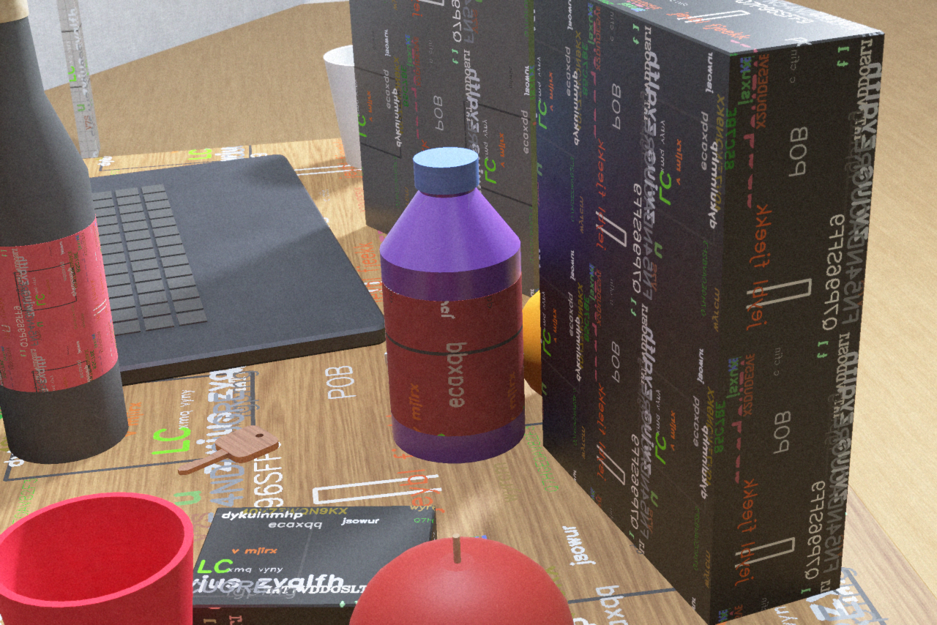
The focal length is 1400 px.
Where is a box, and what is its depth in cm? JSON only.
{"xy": [299, 561], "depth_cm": 55.4}
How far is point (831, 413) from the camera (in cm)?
53.3
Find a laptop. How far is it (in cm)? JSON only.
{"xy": [224, 270], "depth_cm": 88.3}
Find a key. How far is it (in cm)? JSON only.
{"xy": [236, 448], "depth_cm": 69.0}
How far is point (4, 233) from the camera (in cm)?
64.1
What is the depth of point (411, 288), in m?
0.64
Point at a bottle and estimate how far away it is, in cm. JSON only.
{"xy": [453, 317], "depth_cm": 64.4}
